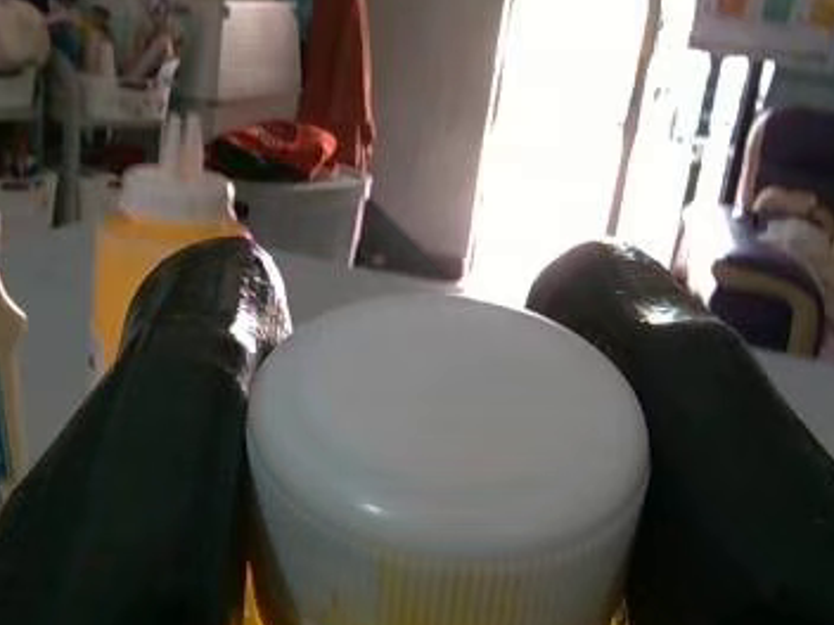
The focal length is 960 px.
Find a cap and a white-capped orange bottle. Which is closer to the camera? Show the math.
Cap: pixel (451, 446), depth ≈ 6.3 cm
White-capped orange bottle: pixel (176, 204), depth ≈ 32.9 cm
Depths: 6.3 < 32.9
Closer to the camera: cap
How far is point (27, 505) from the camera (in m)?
0.061
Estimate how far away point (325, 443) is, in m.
0.063
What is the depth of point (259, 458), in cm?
6.5
